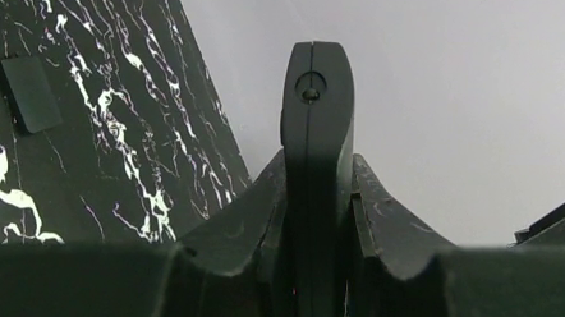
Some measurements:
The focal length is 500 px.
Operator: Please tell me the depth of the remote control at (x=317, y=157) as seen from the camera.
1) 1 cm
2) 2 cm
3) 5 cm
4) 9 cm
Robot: 4) 9 cm
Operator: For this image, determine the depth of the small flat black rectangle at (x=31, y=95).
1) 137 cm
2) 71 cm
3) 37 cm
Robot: 3) 37 cm
